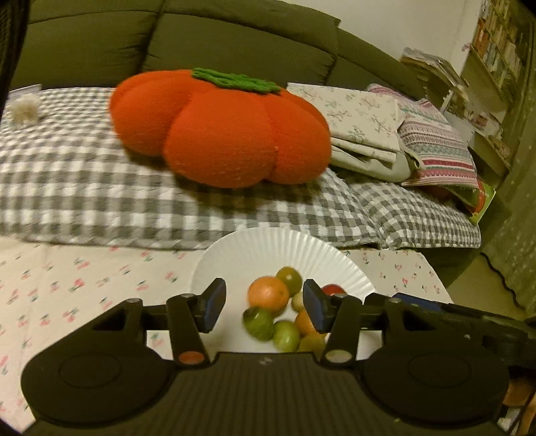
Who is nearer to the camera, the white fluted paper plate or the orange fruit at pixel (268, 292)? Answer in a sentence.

The white fluted paper plate and the orange fruit at pixel (268, 292) differ in depth, and the closer of them is the orange fruit.

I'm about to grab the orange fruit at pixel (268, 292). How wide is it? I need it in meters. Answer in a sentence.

To grasp the orange fruit at pixel (268, 292), the gripper must open about 0.041m.

